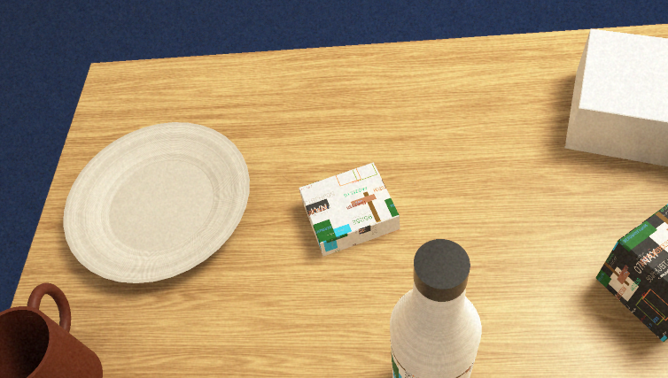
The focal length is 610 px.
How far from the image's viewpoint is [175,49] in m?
1.989

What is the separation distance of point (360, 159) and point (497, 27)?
1403 mm

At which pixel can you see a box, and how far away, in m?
(349, 209), 0.592 m

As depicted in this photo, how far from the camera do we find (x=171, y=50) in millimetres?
1986

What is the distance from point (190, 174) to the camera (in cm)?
66.5

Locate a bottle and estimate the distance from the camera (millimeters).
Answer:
(435,326), 363 millimeters

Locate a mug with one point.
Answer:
(25, 347)

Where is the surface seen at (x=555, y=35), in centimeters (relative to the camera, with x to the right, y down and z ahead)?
(26.3, -18.3, 73.1)

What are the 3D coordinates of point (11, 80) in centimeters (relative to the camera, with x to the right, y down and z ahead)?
(-106.7, -36.1, 198.7)

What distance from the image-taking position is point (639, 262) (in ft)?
1.609

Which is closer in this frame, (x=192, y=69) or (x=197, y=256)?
(x=197, y=256)

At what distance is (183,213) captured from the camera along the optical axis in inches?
25.09

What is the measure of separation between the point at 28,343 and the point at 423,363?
36.0cm

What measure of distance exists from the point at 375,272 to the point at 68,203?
0.333 meters

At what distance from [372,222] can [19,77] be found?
182.0 centimetres

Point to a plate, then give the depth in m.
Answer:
[156, 202], 0.649 m

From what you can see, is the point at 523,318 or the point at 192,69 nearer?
the point at 523,318

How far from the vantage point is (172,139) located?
26.92 inches

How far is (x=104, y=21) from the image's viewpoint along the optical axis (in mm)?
2105

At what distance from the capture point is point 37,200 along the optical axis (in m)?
1.699
